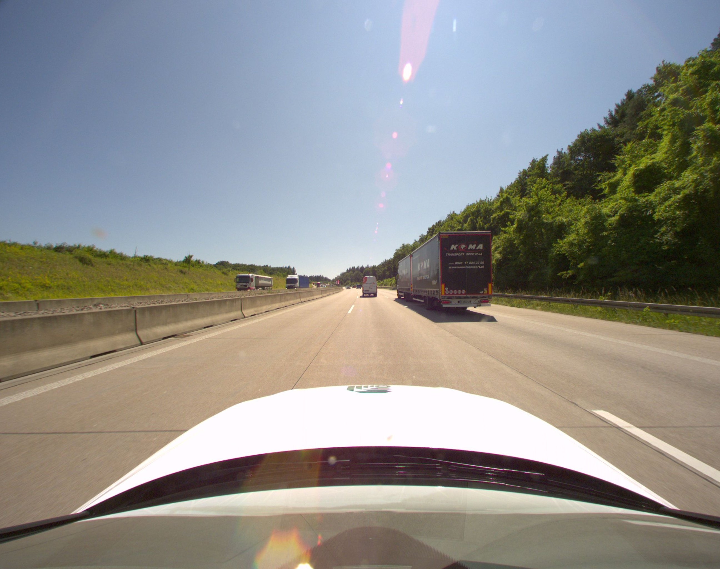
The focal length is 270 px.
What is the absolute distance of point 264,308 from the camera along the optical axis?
16.1 meters

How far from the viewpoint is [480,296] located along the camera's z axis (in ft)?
39.6

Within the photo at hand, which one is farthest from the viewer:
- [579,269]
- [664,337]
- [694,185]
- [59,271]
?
[59,271]

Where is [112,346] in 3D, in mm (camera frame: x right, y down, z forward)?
(-6009, 1490, 6421)

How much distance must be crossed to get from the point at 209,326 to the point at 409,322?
7810 millimetres

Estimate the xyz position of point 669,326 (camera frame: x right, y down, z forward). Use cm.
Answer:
(988, 141, 874)

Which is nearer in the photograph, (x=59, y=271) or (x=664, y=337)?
(x=664, y=337)

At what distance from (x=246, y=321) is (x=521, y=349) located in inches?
419

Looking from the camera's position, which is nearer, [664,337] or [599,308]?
[664,337]

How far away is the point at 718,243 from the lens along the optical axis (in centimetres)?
1069

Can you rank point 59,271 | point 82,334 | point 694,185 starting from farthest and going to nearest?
1. point 59,271
2. point 694,185
3. point 82,334

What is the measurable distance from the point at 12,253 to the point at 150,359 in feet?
122

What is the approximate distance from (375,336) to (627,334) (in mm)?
7351

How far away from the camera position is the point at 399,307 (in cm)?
1838

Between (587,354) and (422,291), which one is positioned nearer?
(587,354)

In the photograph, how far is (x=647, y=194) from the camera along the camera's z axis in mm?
13566

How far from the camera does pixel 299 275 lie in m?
63.0

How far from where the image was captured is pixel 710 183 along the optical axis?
9.77 m

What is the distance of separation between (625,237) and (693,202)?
262 centimetres

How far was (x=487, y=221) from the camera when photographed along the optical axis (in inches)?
1383

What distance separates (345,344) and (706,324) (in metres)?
10.7

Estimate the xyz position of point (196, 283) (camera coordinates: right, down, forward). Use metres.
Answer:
(-31.56, 0.04, 50.43)

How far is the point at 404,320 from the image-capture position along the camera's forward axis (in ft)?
38.9
